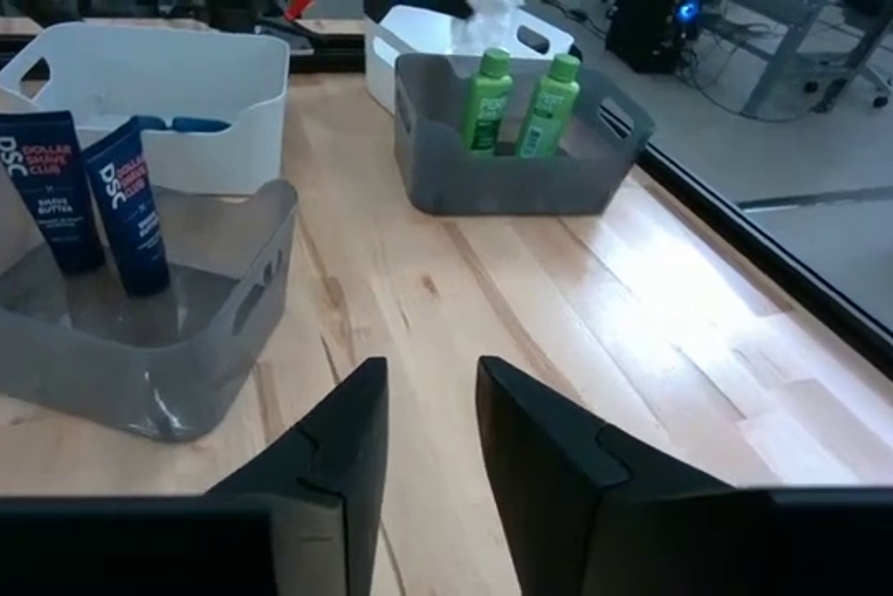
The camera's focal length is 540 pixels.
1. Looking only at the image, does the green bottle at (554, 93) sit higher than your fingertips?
yes
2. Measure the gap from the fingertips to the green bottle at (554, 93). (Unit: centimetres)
roughly 41.6 cm
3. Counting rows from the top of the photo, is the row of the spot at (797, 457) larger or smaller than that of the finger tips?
larger
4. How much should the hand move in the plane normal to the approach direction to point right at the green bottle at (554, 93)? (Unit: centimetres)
right: 12.7 cm, then up: 5.4 cm
